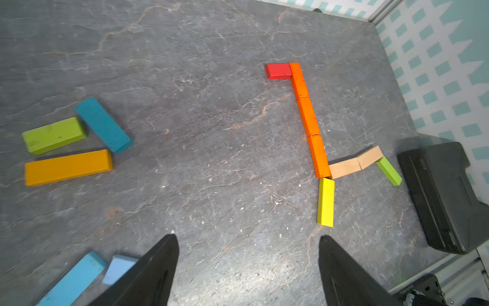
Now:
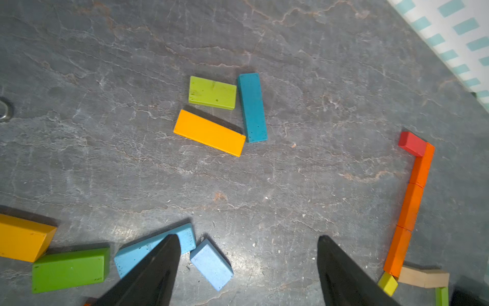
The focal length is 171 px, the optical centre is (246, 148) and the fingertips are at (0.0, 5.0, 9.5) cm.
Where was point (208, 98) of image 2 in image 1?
[50, 140]
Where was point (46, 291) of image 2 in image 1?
out of view
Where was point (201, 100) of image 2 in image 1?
[43, 145]
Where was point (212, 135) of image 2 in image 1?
[71, 166]
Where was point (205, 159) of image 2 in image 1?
[81, 189]
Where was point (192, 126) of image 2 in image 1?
[45, 170]
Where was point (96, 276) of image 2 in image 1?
out of view
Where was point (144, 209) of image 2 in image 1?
[35, 268]
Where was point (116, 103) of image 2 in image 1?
out of view
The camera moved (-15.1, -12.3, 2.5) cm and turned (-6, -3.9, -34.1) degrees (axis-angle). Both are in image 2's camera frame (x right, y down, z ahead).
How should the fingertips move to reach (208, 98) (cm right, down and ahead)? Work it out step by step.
In image 1: (50, 140)
Lens distortion: small
With the camera's turn undone = (50, 140) rotated by (6, 3.9, 34.1) degrees = (108, 21)
Disparity in x = 108 - 208 = -100 px
Pixels from centre = 108 - 246 = -138 px
Depth = (focal length × move right - pixels from centre × move ahead) / disparity = (171 × (-15.1) - (-138) × 2.5) / (-100) = (-2582.1 - (-345)) / (-100) = -2237.1 / (-100) = 22.4 cm
Right of the camera ≈ -4.9 cm
Down from the camera ≈ -6.1 cm
Offset = (right, down, depth) - fingertips = (-4.9, -6.1, 22.4) - (0.0, 5.0, 9.5) = (-4.9, -11.1, 12.9) cm
Between the fingers? no
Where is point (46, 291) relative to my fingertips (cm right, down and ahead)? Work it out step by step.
In image 1: out of view, so can't triangulate
Depth by eye ≈ 17.7 cm
Right of the camera ≈ -20.7 cm
Down from the camera ≈ 13.8 cm
Offset = (right, down, depth) - fingertips = (-20.7, 13.8, 17.7) - (0.0, 5.0, 9.5) = (-20.7, 8.8, 8.2) cm
Between the fingers? no
